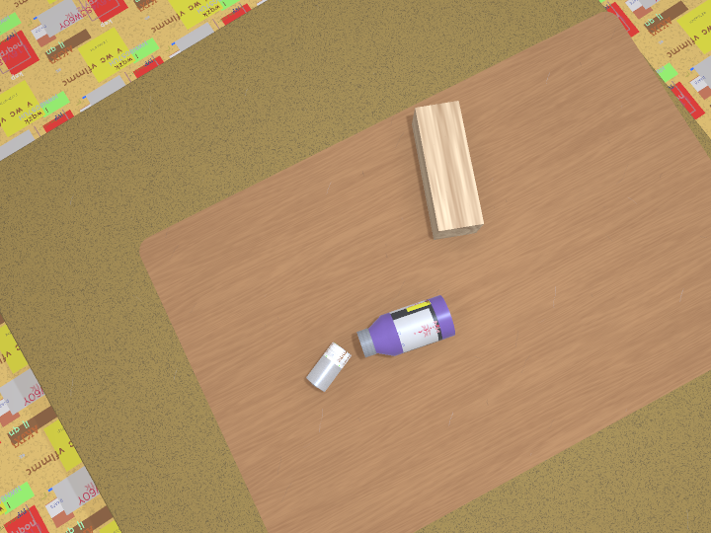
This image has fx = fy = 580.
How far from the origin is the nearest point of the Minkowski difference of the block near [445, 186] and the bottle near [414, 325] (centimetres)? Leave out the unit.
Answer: 6.8
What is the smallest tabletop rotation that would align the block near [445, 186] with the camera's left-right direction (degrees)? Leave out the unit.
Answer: 81
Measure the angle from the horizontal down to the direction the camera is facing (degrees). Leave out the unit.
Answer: 81
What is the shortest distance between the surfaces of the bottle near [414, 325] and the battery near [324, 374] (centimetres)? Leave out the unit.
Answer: 1.4
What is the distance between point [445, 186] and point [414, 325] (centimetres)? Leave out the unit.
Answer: 15.9
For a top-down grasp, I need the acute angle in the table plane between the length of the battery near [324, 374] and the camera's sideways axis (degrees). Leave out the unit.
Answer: 53
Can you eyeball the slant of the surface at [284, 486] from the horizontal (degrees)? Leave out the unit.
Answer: 0
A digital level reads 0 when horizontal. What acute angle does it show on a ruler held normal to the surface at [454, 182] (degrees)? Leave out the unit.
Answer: 90
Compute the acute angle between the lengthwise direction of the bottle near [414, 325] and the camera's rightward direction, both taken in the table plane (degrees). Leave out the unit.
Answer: 19
